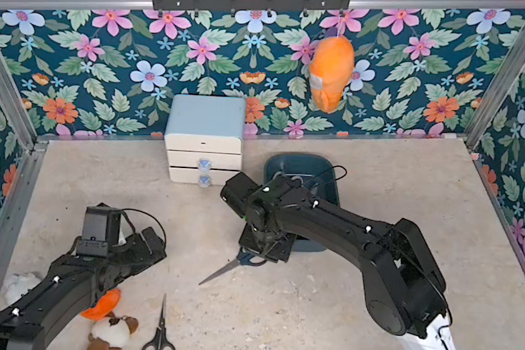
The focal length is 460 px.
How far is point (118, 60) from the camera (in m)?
1.090
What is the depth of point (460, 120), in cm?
123.5
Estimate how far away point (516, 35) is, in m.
1.033
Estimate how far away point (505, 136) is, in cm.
113.7
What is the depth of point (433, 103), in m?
1.190
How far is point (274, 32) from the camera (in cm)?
104.2
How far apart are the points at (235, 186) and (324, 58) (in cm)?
36.8
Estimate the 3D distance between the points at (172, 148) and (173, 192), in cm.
12.4
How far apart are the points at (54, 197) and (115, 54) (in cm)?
37.0
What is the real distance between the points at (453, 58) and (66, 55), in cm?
90.4
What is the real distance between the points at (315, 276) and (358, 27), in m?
0.553
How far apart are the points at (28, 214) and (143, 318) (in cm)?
38.6
